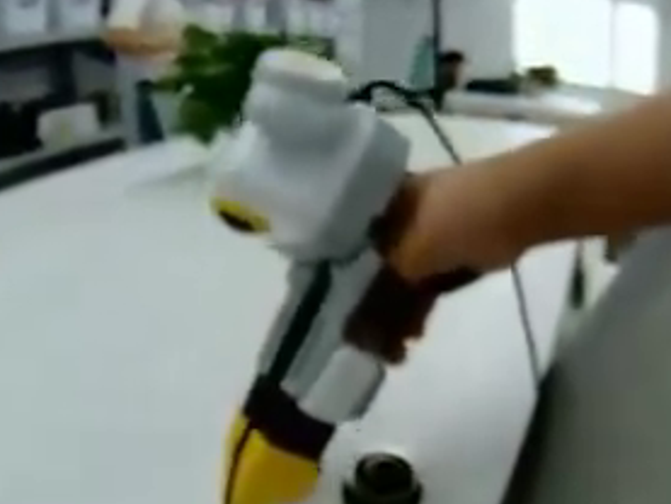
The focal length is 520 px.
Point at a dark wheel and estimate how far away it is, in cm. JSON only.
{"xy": [381, 485], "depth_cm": 25.0}
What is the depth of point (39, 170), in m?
2.543
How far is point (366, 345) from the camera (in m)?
0.201
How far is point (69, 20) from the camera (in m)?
1.915
